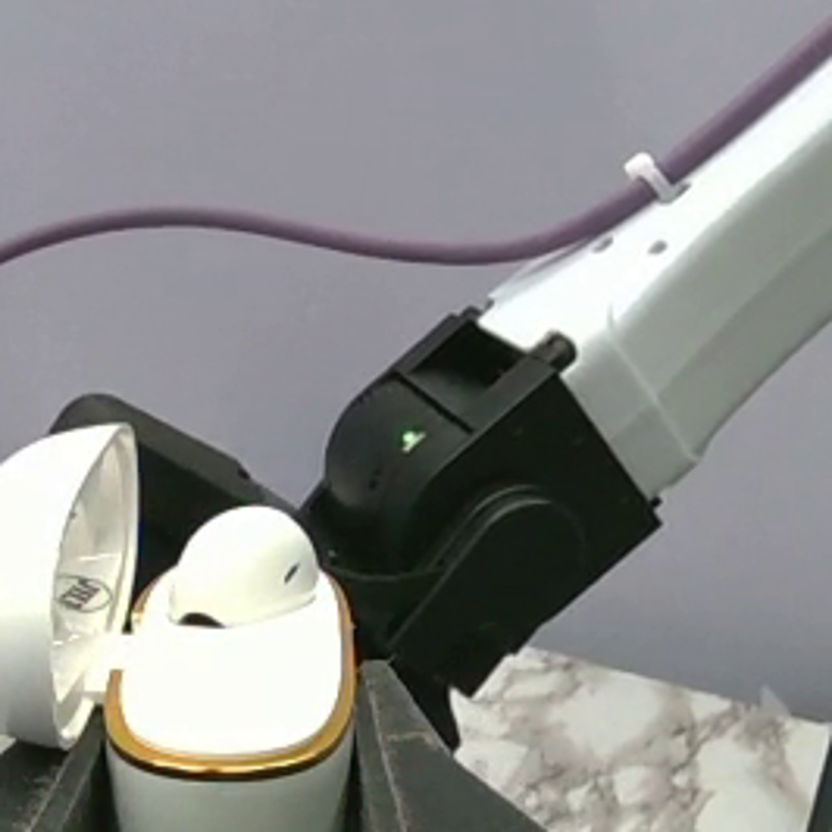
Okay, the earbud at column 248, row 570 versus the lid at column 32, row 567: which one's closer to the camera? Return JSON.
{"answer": "lid"}
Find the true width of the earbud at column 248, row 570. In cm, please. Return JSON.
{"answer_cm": 1.5}
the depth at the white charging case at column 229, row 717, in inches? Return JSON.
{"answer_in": 4.2}
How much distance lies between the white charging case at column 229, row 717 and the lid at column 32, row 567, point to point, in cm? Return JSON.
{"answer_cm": 2.1}
